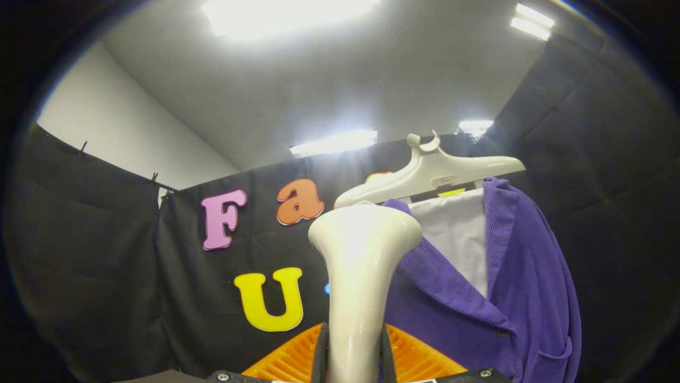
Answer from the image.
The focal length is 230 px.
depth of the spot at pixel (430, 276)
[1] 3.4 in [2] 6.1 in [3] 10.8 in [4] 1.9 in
3
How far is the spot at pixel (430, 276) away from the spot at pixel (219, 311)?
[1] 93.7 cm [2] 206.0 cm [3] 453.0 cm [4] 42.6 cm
1
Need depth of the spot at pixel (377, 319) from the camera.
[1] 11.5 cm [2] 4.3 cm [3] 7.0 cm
1
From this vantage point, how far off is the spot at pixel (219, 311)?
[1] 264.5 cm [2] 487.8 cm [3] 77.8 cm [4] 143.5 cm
3
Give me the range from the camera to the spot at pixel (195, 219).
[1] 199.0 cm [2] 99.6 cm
2
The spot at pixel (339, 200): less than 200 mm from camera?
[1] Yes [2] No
2
